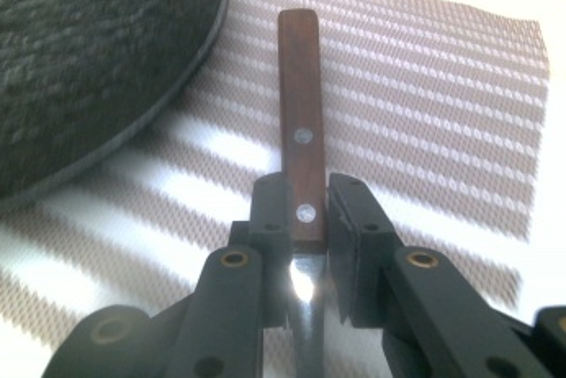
width of the wooden handle: 11 mm
